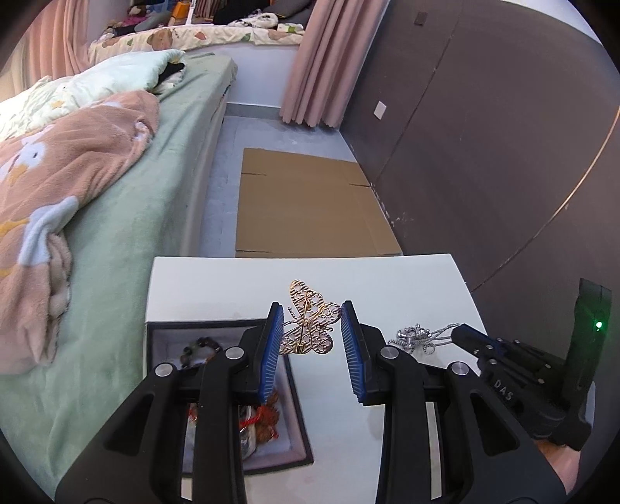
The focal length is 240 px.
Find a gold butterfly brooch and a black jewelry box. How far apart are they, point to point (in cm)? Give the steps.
Gold butterfly brooch: at (309, 324), depth: about 13.8 cm
Black jewelry box: at (229, 329), depth: about 16.9 cm
Offset in the image plane: about 6.4 cm
Depth offset = 16.9 - 13.8 = 3.1 cm
Straight-line distance = sqrt(offset in the image plane^2 + depth offset^2) = sqrt(6.4^2 + 3.1^2) = 7.1 cm
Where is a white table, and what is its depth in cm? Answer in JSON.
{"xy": [387, 279], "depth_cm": 30.3}
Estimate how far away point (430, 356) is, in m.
0.247
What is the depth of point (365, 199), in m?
1.181
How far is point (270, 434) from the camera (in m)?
0.139
